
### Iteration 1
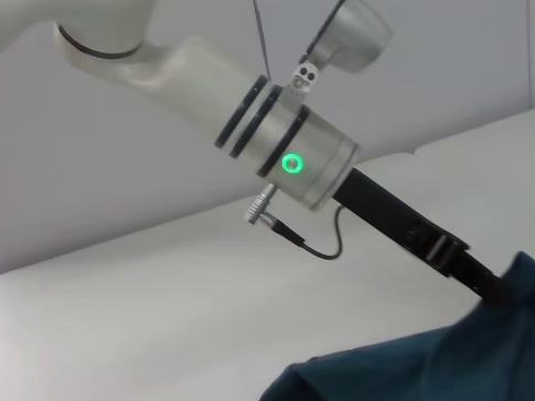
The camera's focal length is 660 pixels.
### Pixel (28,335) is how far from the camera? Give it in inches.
26.2 in

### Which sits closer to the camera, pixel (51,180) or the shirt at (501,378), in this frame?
the shirt at (501,378)

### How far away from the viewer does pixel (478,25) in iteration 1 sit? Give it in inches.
35.1 in


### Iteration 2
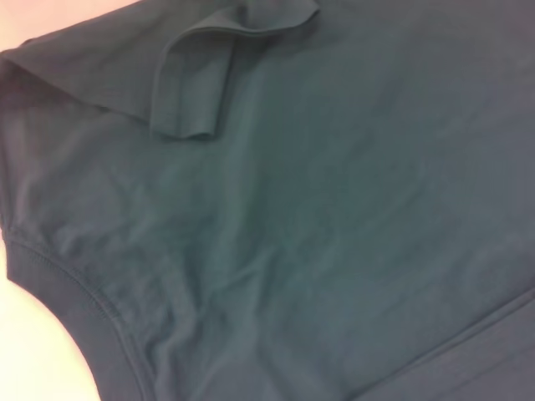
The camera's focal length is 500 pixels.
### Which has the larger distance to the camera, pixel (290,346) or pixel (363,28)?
pixel (363,28)

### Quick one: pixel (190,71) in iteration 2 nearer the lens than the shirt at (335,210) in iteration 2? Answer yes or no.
no

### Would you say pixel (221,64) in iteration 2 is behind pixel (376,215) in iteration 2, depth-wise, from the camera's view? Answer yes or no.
yes


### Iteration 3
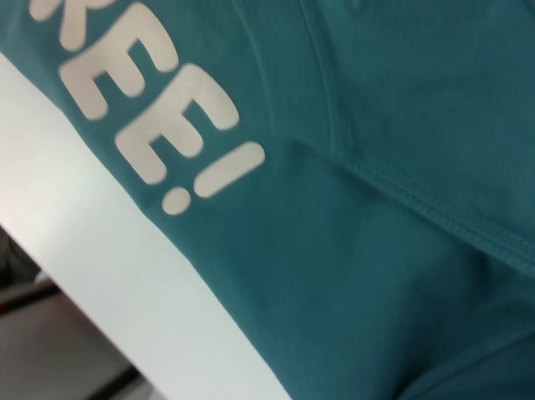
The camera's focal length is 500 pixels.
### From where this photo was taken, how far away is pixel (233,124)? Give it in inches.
8.9 in

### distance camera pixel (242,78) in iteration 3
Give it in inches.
8.6 in

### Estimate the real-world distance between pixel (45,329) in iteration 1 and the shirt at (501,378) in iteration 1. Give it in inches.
17.1 in


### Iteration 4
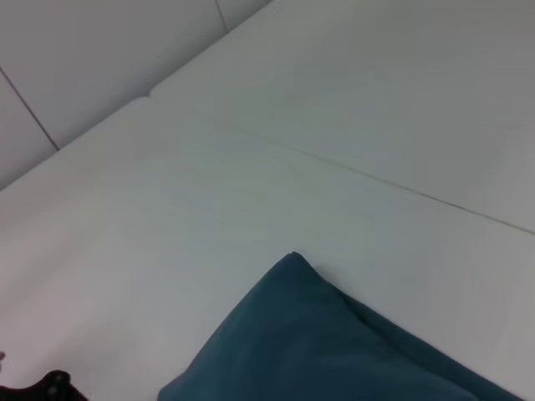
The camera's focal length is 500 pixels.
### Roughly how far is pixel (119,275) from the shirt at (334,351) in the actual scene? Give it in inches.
10.8 in

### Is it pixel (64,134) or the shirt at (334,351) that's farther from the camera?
pixel (64,134)

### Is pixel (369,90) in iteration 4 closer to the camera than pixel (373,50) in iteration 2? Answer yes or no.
no

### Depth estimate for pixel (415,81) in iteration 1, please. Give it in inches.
35.3 in


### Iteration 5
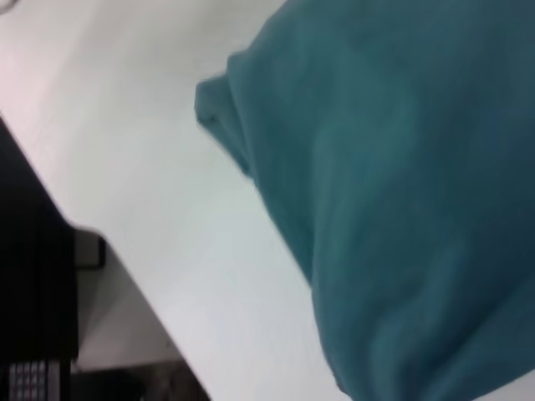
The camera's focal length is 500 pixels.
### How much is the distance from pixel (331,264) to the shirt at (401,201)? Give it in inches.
1.9 in

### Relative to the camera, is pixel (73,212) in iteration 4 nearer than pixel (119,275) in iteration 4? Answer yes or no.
no

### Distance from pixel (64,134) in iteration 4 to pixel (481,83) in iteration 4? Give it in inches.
24.9 in

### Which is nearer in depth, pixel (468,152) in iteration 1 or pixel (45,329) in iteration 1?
pixel (45,329) in iteration 1

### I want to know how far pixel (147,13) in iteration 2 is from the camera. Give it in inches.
17.0 in

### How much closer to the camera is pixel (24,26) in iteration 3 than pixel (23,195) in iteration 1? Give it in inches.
21.4 in

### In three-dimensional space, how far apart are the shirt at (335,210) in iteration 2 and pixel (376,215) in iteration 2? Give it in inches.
1.1 in

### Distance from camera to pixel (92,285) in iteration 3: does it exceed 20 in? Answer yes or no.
no

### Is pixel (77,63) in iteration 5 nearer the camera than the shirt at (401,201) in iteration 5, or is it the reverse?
the shirt at (401,201) in iteration 5

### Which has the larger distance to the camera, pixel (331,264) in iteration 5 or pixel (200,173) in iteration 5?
pixel (200,173) in iteration 5

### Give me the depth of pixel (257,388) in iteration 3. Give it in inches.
9.6 in

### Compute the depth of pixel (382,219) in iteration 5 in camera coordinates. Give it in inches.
9.9 in

